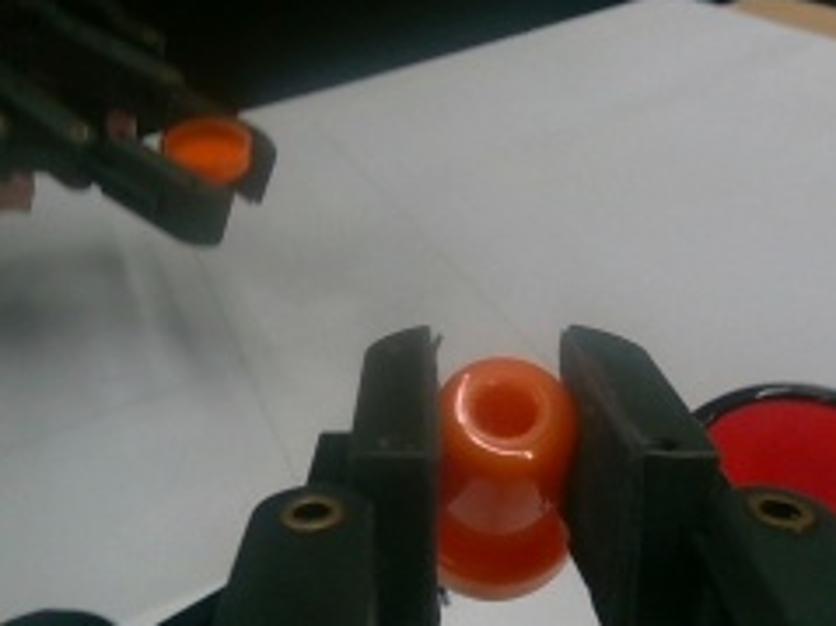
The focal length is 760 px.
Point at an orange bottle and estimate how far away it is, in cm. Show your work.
Position in the image: (508, 417)
Edge pixels: (504, 597), (510, 359)
Size in the image = sqrt((510 - 504)^2 + (597 - 359)^2) = 238 px
Real size ≈ 2.9 cm
Depth = focal length * real size / size in the image = 760 * 2.9 / 238 = 9.3 cm
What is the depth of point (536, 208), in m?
0.34
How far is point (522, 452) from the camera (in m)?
0.08
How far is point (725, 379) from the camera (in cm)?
24.1
